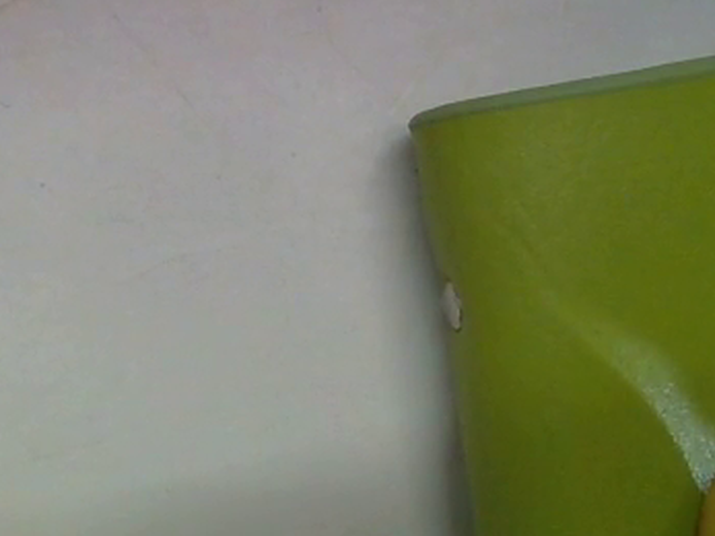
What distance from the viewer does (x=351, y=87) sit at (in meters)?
0.100

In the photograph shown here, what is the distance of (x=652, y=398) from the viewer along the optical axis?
9.5 centimetres

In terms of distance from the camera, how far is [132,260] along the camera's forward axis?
0.096 metres

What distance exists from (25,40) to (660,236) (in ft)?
0.250

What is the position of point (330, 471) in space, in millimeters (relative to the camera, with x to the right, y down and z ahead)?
(-4, 25, 103)

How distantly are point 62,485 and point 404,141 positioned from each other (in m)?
0.059

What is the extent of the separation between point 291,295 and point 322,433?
0.018 meters

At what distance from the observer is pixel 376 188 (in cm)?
10.2

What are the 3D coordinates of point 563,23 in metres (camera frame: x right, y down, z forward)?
(0.027, -0.032, 0.106)

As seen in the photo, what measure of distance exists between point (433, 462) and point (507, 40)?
2.16 inches

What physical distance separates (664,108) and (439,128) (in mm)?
25

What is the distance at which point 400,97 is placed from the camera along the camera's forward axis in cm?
10.2

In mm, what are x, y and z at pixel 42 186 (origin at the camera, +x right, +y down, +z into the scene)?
(-37, -10, 92)

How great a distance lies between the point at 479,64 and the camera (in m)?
0.104

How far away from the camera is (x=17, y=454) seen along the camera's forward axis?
0.094 meters

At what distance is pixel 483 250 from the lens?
0.298 feet

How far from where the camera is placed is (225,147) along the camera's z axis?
9.7cm

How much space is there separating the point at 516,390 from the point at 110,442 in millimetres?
48
